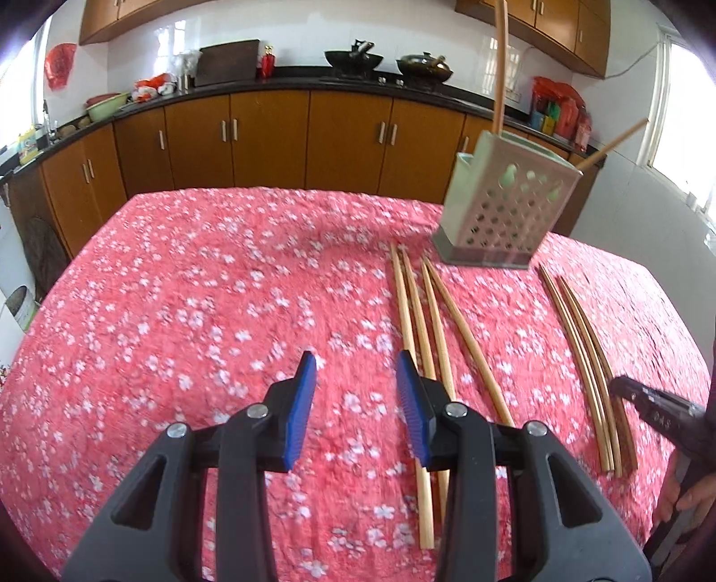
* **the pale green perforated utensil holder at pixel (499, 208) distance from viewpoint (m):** 0.23
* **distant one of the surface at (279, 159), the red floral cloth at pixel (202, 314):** surface at (279, 159)
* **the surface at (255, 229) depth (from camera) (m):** 0.28
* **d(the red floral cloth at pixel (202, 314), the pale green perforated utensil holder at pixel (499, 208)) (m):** 0.28
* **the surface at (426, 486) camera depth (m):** 0.12
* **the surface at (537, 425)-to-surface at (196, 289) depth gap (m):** 0.14
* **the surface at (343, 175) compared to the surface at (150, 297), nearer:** surface at (150, 297)
